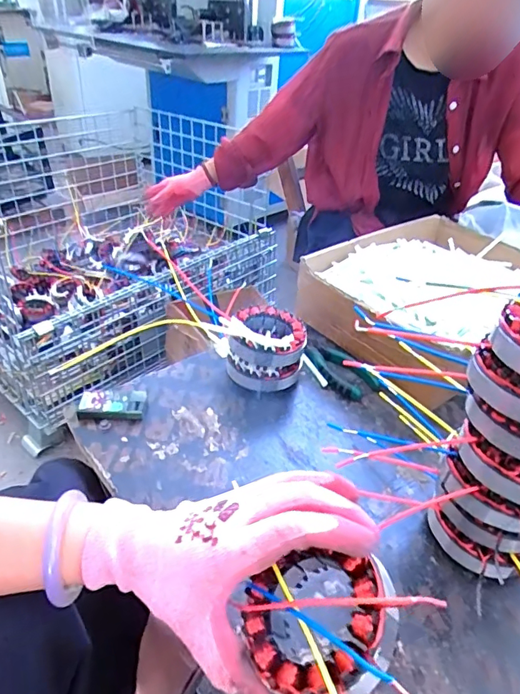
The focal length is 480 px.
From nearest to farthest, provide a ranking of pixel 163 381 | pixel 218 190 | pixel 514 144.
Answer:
pixel 163 381
pixel 514 144
pixel 218 190

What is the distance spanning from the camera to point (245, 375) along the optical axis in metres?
0.529

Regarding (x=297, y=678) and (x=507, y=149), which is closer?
(x=297, y=678)

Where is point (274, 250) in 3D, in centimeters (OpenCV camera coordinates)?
(4.3, -28.2, 139.5)

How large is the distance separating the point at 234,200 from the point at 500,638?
1317mm

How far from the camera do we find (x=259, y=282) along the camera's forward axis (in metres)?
1.453

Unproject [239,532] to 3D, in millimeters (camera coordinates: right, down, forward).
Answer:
(-11, 104, 269)

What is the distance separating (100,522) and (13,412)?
110.4 centimetres

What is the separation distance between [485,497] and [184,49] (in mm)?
1684

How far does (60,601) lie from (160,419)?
21.6 centimetres

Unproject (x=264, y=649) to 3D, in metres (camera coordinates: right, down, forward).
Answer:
(0.003, 0.167, 0.265)

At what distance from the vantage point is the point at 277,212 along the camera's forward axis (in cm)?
206.1

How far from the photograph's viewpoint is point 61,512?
30.7 centimetres

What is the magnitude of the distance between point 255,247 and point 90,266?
47.5 centimetres

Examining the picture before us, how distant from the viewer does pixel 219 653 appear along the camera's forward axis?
26.1cm

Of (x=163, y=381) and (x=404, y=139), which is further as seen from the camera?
(x=404, y=139)

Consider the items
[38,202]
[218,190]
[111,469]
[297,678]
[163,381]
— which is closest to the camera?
[297,678]

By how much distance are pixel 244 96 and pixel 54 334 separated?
1.250m

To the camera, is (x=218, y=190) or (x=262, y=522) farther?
(x=218, y=190)

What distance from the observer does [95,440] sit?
0.481 meters

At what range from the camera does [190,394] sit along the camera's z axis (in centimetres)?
53.6

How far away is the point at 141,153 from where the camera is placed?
160.5cm

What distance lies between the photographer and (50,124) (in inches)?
57.82
